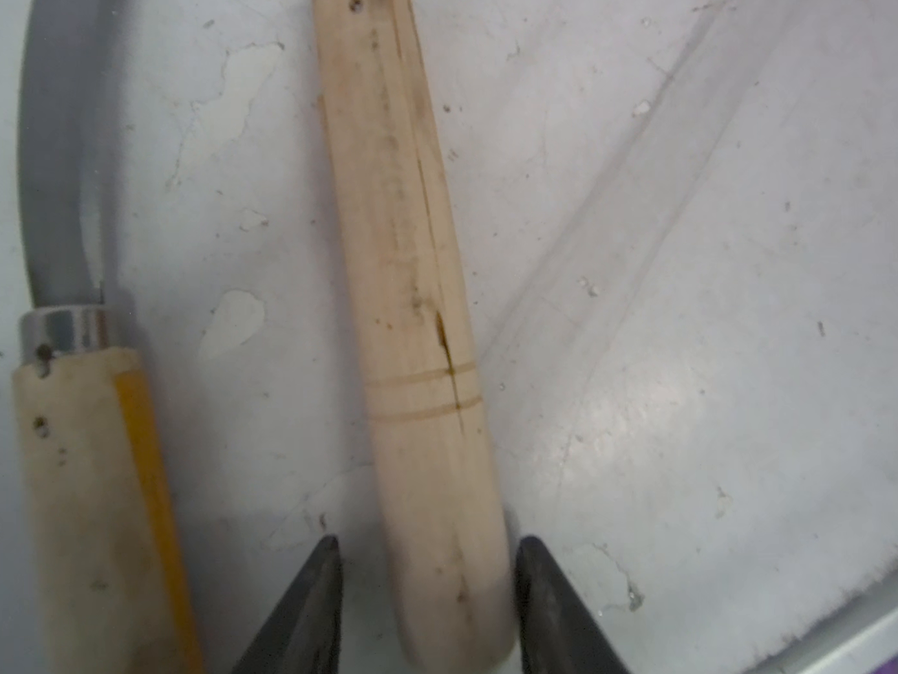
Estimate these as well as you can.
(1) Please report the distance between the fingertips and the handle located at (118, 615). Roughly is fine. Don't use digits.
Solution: Sixty millimetres.
